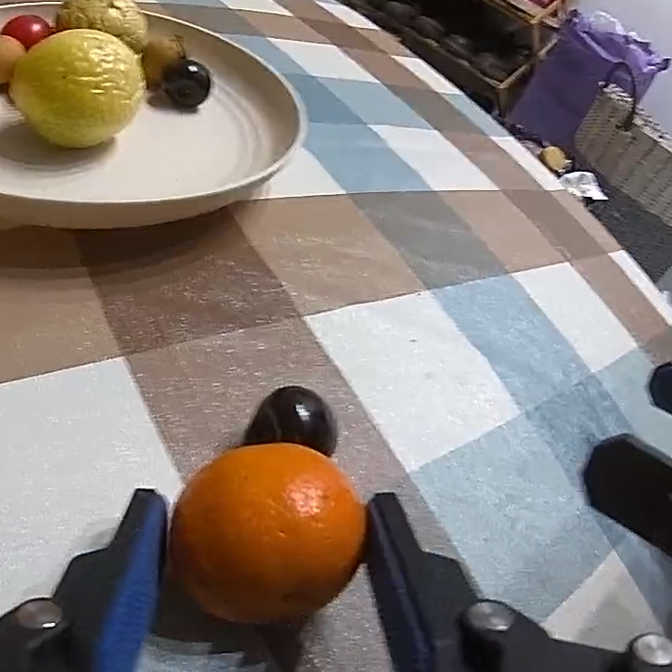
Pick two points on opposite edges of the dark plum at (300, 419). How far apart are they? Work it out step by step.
Physical size ≈ 2.4 cm
Edge pixels: (255, 413), (336, 424)
Size in pixels = √((336 - 255)² + (424 - 413)²) = 82 px
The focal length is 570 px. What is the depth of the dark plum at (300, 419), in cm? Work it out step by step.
Depth = focal length · physical size / size in pixels = 570 · 2.4 / 82 = 16.7 cm
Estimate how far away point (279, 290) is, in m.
0.225
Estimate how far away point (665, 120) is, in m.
1.375
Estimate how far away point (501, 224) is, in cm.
33.2
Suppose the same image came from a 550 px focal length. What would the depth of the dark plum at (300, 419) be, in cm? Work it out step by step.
Depth = focal length · physical size / size in pixels = 550 · 2.4 / 82 = 16.1 cm
